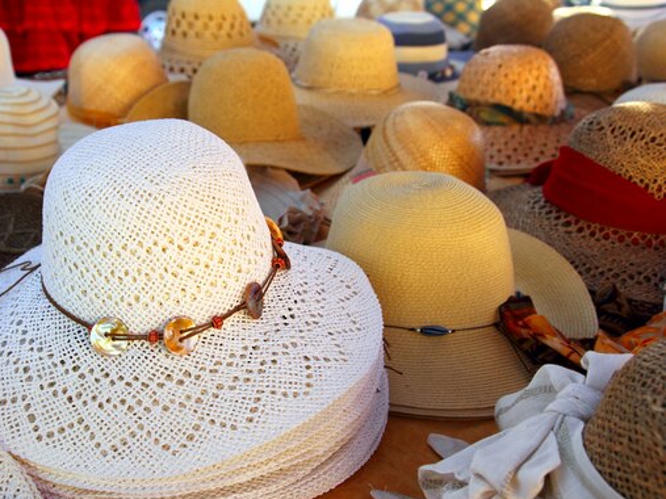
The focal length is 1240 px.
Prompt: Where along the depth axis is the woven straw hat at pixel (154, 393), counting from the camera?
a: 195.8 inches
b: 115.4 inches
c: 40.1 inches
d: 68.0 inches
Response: c: 40.1 inches

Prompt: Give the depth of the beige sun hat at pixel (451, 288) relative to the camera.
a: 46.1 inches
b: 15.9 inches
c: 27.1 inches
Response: a: 46.1 inches

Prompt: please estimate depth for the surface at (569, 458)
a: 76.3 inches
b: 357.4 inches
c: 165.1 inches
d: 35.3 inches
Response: d: 35.3 inches

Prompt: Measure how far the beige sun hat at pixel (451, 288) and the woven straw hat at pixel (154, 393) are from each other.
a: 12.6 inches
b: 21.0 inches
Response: a: 12.6 inches

